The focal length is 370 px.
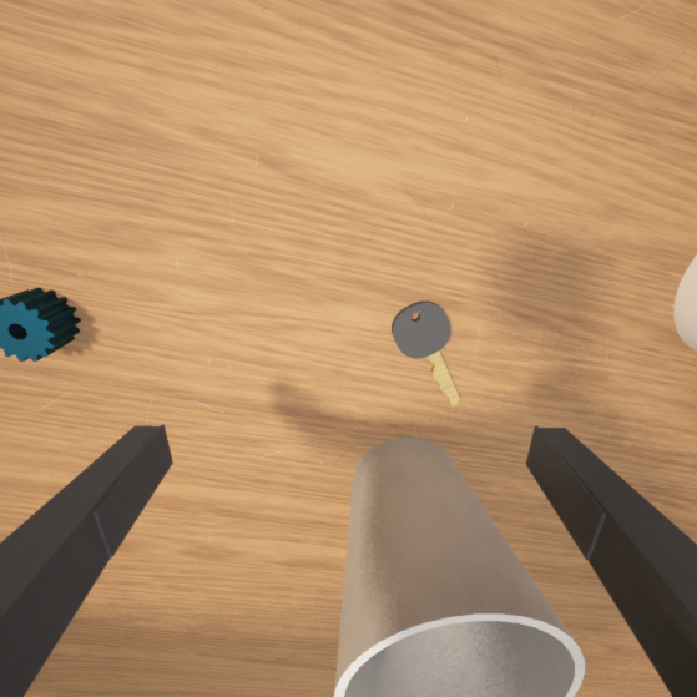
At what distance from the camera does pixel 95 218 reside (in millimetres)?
141

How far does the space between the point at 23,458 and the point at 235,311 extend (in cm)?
13.2

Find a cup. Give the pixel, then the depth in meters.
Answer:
(435, 580), 0.111 meters

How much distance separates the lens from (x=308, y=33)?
0.122 m

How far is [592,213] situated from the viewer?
0.150m

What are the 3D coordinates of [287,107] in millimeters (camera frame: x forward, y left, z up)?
(130, 21, 84)

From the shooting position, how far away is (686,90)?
0.134m

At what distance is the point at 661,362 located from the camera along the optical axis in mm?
180

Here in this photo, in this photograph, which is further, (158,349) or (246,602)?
(246,602)

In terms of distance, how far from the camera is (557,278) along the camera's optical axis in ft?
0.525

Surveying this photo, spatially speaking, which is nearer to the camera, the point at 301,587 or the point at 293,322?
the point at 293,322

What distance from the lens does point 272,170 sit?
5.41 inches

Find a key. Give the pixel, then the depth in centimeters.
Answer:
(425, 339), 16.4 centimeters

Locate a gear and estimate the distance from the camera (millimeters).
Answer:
(40, 323), 138 millimeters

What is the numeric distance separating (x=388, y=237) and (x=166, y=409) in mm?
128

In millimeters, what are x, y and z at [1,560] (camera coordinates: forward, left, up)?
(67, 62, -38)

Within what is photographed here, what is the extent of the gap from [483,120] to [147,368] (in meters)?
0.169

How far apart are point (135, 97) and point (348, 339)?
0.116 m

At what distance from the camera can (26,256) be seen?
0.145 m

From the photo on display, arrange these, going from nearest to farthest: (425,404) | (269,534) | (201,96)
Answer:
(201,96), (425,404), (269,534)
